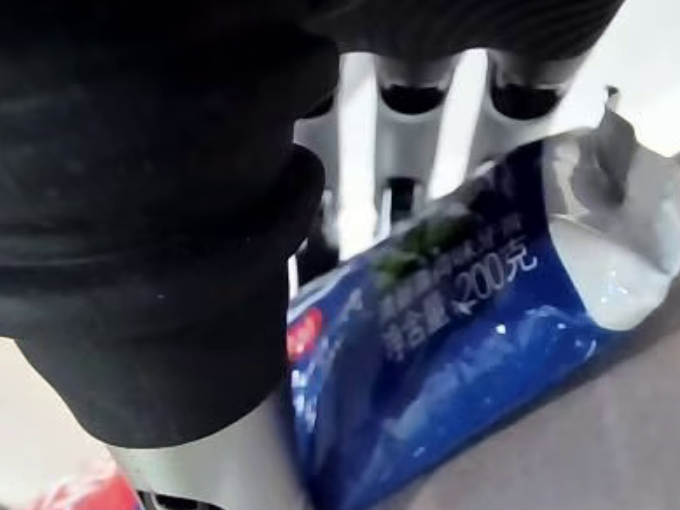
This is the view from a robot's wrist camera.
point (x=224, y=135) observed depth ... 53 millimeters.
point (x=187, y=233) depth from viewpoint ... 57 millimeters.
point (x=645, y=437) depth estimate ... 84 millimeters.
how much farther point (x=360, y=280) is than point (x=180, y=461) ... 41 millimeters.
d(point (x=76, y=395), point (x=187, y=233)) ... 27 millimeters.
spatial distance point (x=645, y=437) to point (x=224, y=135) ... 82 millimeters.
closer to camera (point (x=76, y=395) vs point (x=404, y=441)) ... Point (x=76, y=395).
